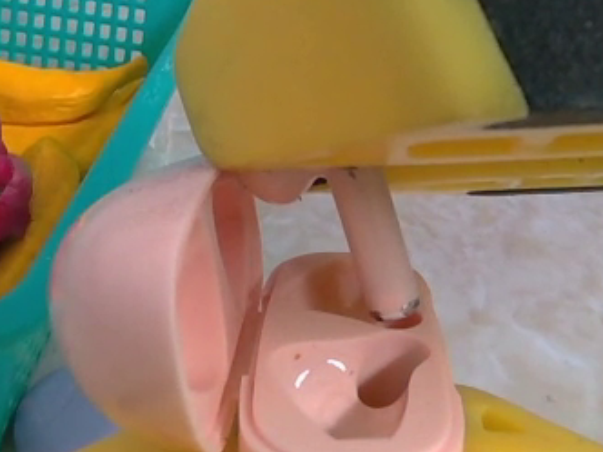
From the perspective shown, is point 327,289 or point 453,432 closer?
point 453,432

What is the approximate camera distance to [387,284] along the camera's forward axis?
0.08m

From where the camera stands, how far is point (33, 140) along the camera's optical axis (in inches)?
14.97

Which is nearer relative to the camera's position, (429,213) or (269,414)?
(269,414)

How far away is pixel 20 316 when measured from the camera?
18.3 cm

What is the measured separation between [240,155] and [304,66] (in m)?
0.01

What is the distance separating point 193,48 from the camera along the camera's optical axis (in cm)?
7.3

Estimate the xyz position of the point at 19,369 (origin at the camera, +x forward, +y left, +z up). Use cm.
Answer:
(24.3, 9.3, -4.7)

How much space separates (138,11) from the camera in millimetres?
457

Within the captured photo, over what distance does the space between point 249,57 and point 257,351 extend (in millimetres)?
32

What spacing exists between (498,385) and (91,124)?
0.828 feet

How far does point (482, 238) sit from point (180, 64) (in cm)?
38.3

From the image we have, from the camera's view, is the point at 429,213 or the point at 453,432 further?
the point at 429,213

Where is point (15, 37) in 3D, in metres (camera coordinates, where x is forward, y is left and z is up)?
(0.463, 0.185, 0.123)

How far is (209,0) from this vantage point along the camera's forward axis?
0.226 feet

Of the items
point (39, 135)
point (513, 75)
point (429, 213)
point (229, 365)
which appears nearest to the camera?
point (513, 75)

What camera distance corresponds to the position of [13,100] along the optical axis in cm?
38.0

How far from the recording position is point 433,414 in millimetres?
68

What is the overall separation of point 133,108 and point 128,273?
0.747ft

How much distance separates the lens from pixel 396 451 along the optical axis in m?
0.06

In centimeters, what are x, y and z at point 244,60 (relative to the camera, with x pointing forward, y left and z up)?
(6.7, 0.5, 1.6)

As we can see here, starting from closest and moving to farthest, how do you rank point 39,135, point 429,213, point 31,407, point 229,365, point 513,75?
1. point 513,75
2. point 229,365
3. point 31,407
4. point 39,135
5. point 429,213
